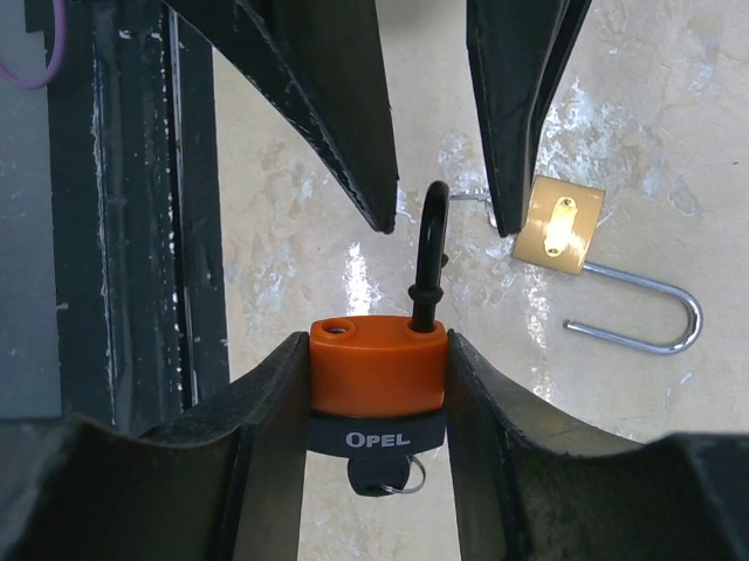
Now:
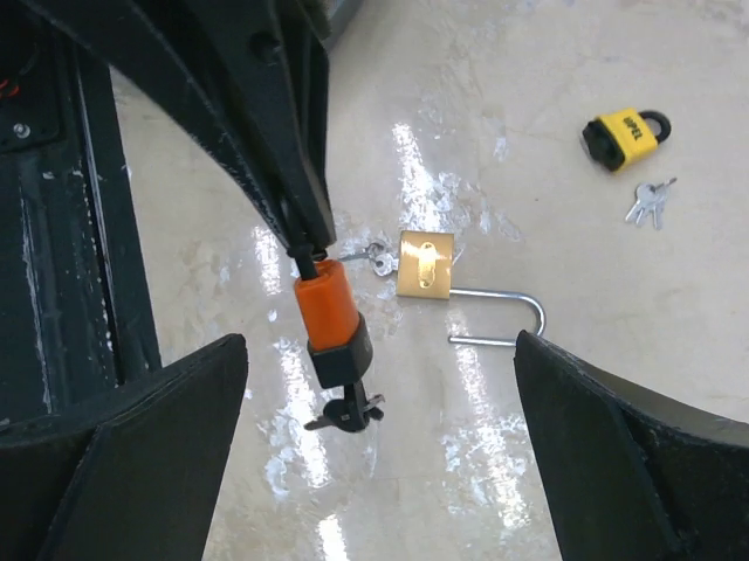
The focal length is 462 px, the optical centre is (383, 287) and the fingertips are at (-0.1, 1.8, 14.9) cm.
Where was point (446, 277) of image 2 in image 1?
[581, 247]
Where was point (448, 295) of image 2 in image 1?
[579, 270]
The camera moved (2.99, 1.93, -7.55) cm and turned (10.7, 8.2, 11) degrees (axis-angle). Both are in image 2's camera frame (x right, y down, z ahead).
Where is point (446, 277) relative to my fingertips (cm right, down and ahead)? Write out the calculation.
In image 1: (581, 247)
Lens distortion: small
Corrected for the turn = (581, 247) rotated by (-10.7, -8.2, -11) degrees = (504, 304)
Parallax in x = 504 − 446 = 58 px
Pixels from centre = 504 − 383 = 121 px
Depth = (focal length × move right − pixels from centre × move ahead) / parallax = (462 × 2.99 − 121 × (-7.55)) / 58 = (1381.38 − (-913.55)) / 58 = 2294.93 / 58 = 39.6 cm
Right of the camera = (x − centre x) × depth / focal length = (446 − 383) × 39.6 / 462 = 5.4 cm
Down from the camera = (y − centre y) × depth / focal length = (277 − 287) × 39.6 / 462 = -0.9 cm
Offset = (right, down, depth) − fingertips = (5.4, -0.9, 39.6) − (-0.1, 1.8, 14.9) = (5.5, -2.7, 24.7) cm
Is that point where the fingertips would close? no
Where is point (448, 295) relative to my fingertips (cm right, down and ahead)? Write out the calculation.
In image 1: (579, 270)
Lens distortion: small
Corrected for the turn = (579, 270) rotated by (-10.7, -8.2, -11) degrees = (507, 326)
Parallax in x = 507 − 448 = 59 px
Pixels from centre = 507 − 383 = 124 px
Depth = (focal length × move right − pixels from centre × move ahead) / parallax = (462 × 2.99 − 124 × (-7.55)) / 59 = (1381.38 − (-936.2)) / 59 = 2317.58 / 59 = 39.3 cm
Right of the camera = (x − centre x) × depth / focal length = (448 − 383) × 39.3 / 462 = 5.5 cm
Down from the camera = (y − centre y) × depth / focal length = (295 − 287) × 39.3 / 462 = 0.7 cm
Offset = (right, down, depth) − fingertips = (5.5, 0.7, 39.3) − (-0.1, 1.8, 14.9) = (5.6, -1.1, 24.4) cm
Is that point where the fingertips would close? no
